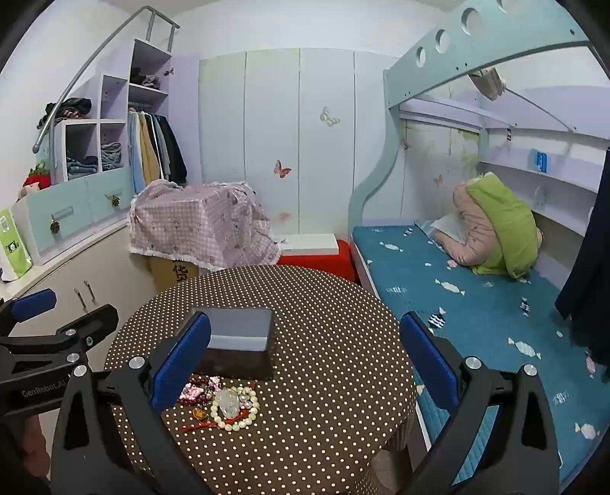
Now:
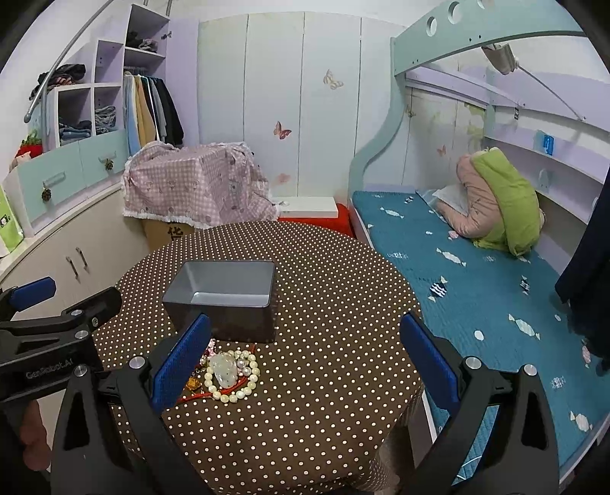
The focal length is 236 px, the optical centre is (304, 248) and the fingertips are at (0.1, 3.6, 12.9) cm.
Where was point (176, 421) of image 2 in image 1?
[185, 446]
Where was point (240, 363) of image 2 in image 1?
[242, 398]
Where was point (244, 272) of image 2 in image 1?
[246, 315]
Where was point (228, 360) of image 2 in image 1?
[231, 395]
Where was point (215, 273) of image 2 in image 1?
[219, 316]
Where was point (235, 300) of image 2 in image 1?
[238, 343]
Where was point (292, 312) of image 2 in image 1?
[290, 353]
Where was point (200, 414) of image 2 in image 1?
[206, 441]
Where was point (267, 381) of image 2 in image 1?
[266, 413]
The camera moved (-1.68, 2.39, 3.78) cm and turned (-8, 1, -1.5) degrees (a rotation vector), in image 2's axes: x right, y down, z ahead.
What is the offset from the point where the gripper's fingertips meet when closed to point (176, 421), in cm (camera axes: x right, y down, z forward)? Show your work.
In image 1: (185, 446)
Lens distortion: too large to triangulate
Estimated depth ≈ 17.7 cm
Right of the camera ≈ -14.1 cm
Down from the camera ≈ 19.0 cm
From the fingertips = (right, down, depth) − fingertips = (-14.1, 19.0, 17.7) − (0.1, 3.6, 12.9) = (-14.2, 15.4, 4.8) cm
If I closed now, would that point be between the fingertips? no
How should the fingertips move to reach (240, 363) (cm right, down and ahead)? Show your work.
In image 1: (242, 398)
Lens distortion: too large to triangulate
Estimated depth ≈ 24.3 cm
Right of the camera ≈ -7.4 cm
Down from the camera ≈ 13.4 cm
From the fingertips = (right, down, depth) − fingertips = (-7.4, 13.4, 24.3) − (0.1, 3.6, 12.9) = (-7.5, 9.8, 11.4) cm
If I closed now, would that point be between the fingertips? no
